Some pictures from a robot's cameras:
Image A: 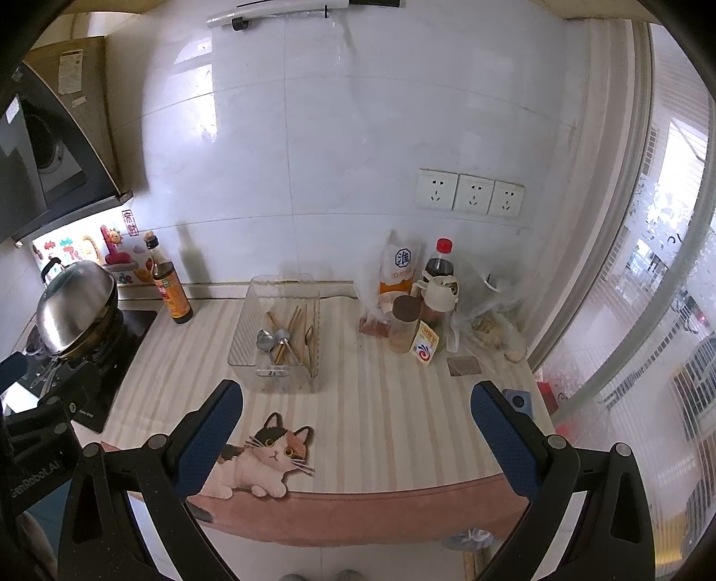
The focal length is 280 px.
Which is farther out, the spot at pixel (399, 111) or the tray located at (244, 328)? the tray located at (244, 328)
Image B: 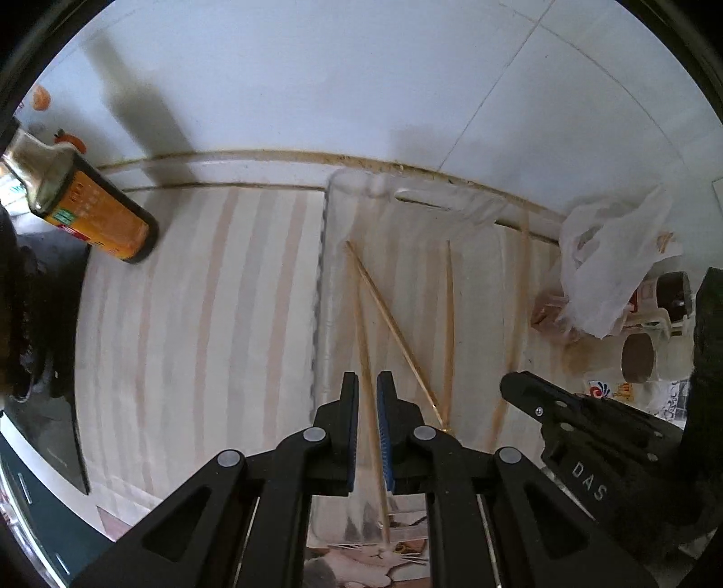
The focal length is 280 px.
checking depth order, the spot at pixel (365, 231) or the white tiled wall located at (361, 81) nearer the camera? the white tiled wall located at (361, 81)
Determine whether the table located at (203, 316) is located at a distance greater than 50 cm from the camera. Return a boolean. false
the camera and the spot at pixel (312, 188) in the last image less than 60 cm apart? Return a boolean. true
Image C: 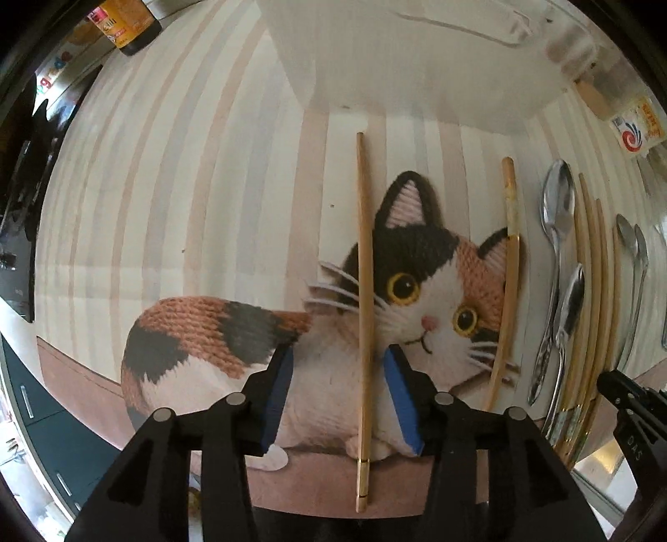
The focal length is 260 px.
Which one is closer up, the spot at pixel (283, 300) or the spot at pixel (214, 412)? the spot at pixel (214, 412)
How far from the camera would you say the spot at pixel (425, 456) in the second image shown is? approx. 7.2 cm
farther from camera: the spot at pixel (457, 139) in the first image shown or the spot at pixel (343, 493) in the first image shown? the spot at pixel (457, 139) in the first image shown
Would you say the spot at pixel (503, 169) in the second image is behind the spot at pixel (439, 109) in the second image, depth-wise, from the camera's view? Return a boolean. true
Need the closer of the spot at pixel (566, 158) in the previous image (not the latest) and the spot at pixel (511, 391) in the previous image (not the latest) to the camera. the spot at pixel (511, 391) in the previous image (not the latest)
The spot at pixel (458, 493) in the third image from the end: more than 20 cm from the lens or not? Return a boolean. true
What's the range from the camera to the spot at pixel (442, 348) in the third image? approx. 12.4 cm
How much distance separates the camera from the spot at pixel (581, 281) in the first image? approx. 46.8 cm
